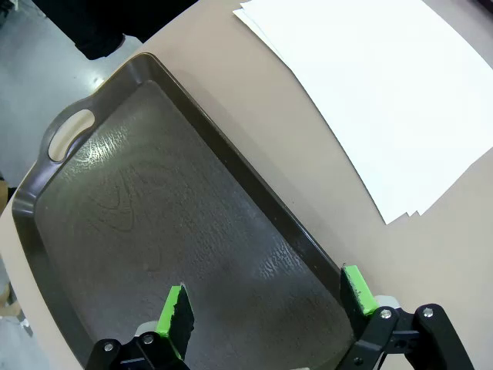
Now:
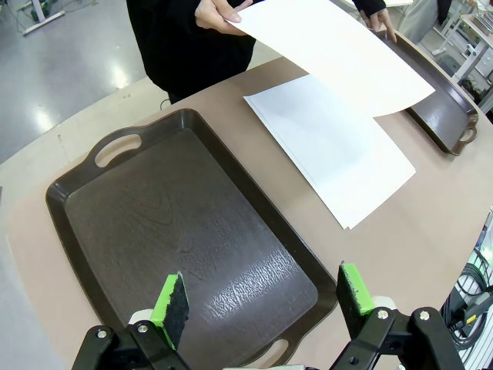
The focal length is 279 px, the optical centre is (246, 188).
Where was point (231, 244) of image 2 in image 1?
[214, 258]
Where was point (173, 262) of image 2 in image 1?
[140, 284]
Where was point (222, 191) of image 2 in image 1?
[197, 171]
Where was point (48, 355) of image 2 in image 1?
hidden
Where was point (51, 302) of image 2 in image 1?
[41, 321]
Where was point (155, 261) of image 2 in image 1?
[120, 282]
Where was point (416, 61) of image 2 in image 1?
out of view
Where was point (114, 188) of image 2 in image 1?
[72, 186]
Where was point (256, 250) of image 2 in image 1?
[252, 267]
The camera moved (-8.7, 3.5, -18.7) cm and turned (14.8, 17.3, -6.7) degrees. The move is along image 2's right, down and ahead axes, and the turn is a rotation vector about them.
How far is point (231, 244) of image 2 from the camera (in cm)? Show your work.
Same point in image 1: (214, 258)
Lens distortion: small
Without the rotation = (214, 258) rotated by (-14.8, -17.3, 6.7) degrees = (98, 343)
Parallax in x = 98 - 231 = -133 px
Pixels from centre = 98 - 246 = -148 px
Depth = (focal length × move right - pixels from centre × move ahead) / parallax = (279 × (-8.7) - (-148) × (-18.7)) / (-133) = (-2427.3 - 2767.6) / (-133) = -5194.9 / (-133) = 39.1 cm
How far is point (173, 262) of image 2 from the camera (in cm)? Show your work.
Same point in image 1: (140, 284)
Lens distortion: too large to triangulate
Depth by eye ≈ 36.9 cm
